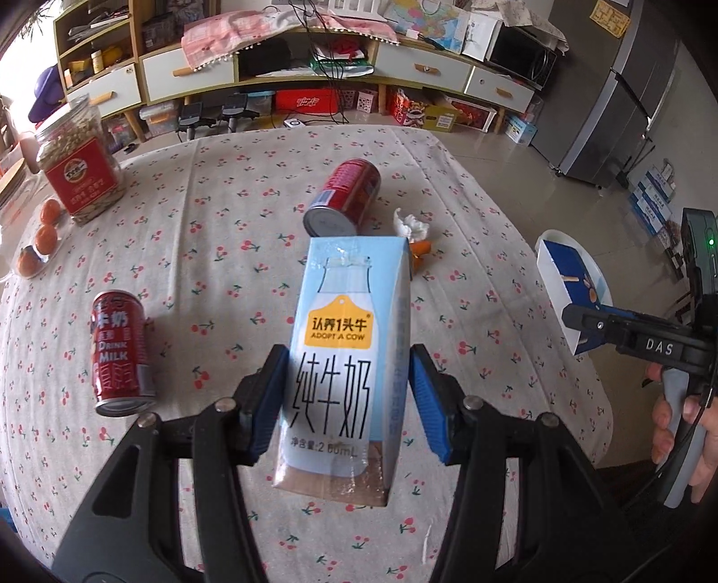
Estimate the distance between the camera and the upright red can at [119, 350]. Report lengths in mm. 129 mm.
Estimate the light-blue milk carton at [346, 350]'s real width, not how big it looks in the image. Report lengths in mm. 47 mm.
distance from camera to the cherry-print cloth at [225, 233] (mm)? 250 mm.
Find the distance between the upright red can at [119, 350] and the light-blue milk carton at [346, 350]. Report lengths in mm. 150 mm.
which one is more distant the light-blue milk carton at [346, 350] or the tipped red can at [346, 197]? The tipped red can.
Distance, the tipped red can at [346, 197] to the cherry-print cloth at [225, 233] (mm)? 124 mm.
